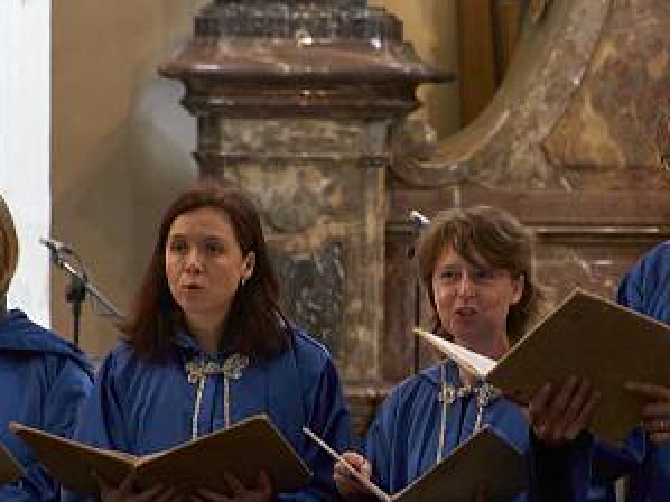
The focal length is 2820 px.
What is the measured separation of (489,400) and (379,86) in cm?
750

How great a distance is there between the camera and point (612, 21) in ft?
44.1

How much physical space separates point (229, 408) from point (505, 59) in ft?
31.4

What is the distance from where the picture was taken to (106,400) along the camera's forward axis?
5.34m

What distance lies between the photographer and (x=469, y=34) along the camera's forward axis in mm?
14741

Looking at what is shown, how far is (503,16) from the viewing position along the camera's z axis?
1468 centimetres

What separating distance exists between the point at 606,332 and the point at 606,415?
245 millimetres

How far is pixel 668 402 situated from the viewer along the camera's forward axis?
193 inches

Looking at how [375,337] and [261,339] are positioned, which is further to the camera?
[375,337]

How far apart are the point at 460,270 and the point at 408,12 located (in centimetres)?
974

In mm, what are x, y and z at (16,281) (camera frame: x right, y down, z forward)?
(-1287, 124, 11482)

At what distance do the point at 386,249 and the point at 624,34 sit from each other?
1.59m

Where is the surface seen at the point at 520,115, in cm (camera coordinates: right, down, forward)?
(88, -64, 1335)

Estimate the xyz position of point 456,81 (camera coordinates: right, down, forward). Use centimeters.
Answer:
(63, -88, 1468)

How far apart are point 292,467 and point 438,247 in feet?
1.82

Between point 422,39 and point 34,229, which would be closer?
point 34,229

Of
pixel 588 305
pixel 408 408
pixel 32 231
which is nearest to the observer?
pixel 588 305

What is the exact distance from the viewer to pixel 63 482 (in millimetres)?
5126

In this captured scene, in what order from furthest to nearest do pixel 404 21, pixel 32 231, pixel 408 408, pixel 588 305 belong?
pixel 404 21 > pixel 32 231 > pixel 408 408 > pixel 588 305

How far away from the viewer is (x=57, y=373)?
18.1 feet

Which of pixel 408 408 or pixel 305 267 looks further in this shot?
pixel 305 267

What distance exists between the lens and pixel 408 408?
17.7ft

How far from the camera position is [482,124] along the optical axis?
1338 centimetres
